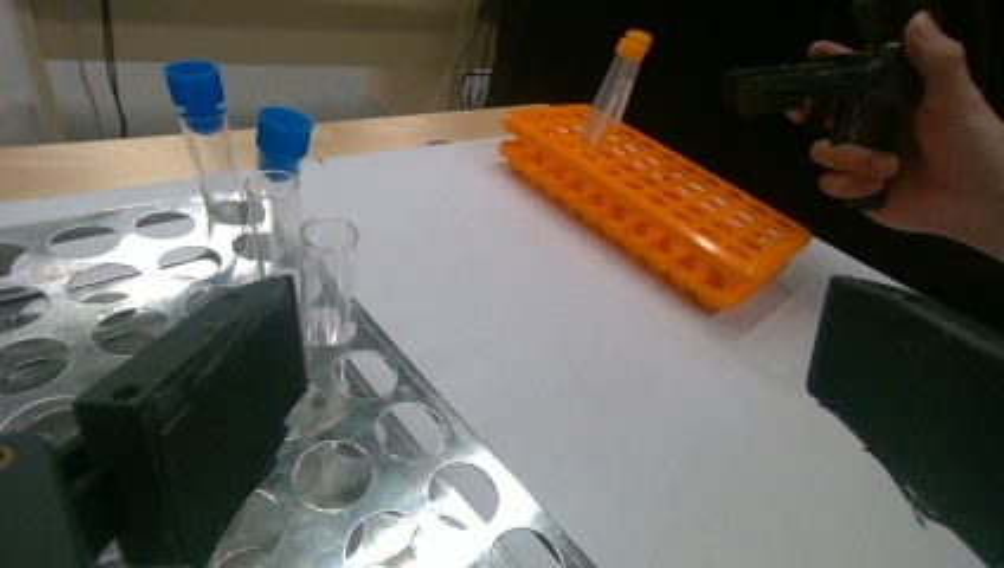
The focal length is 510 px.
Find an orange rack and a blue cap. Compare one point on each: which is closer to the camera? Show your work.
Orange rack: at (687, 223), depth ~ 35.4 cm
Blue cap: at (282, 124), depth ~ 15.8 cm
Depths: 15.8 < 35.4
Closer to the camera: blue cap
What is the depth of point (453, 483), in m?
0.13
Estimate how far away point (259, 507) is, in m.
0.12
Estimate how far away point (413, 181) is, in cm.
40.4
